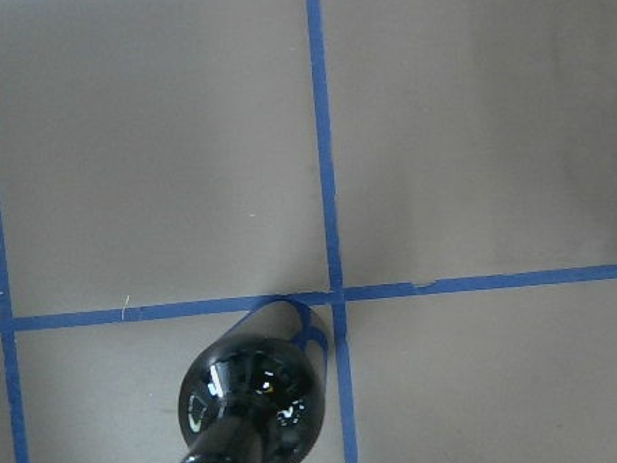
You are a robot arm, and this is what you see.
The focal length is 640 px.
the wine seen at 247,417 camera distance = 0.274 metres
the spot at 400,169 camera distance = 0.453 metres
the spot at 83,49 camera distance = 0.466 metres
the spot at 137,72 camera distance = 0.464 metres
